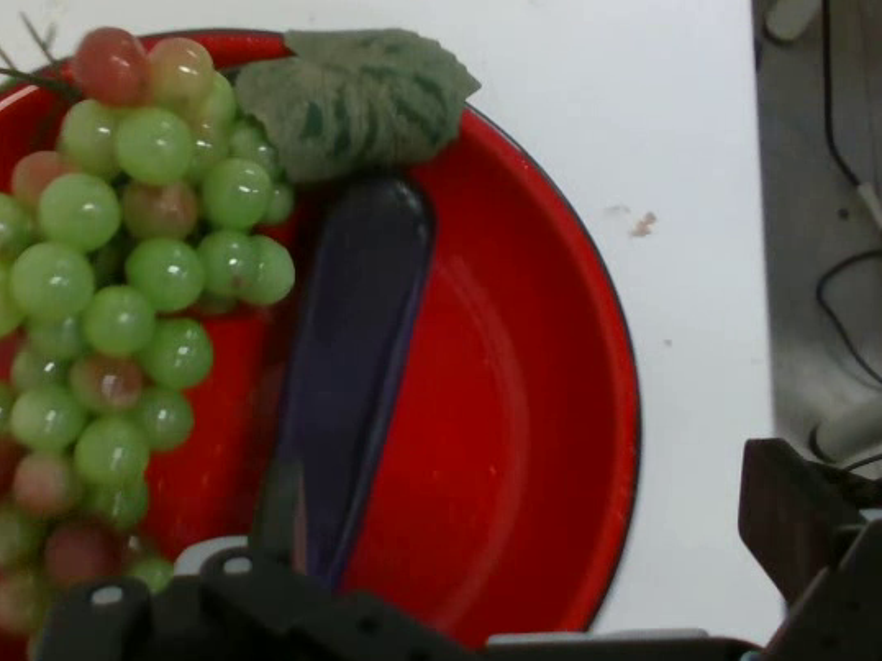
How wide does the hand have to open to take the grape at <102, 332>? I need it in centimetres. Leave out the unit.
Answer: 1.8
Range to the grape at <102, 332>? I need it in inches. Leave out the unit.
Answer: 10.0
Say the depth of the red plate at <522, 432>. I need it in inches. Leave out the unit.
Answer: 12.7
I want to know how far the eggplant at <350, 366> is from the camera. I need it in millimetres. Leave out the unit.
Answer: 295
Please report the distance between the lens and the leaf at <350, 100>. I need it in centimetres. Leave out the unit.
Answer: 30.6
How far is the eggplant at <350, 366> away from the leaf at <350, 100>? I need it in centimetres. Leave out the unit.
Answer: 8.3
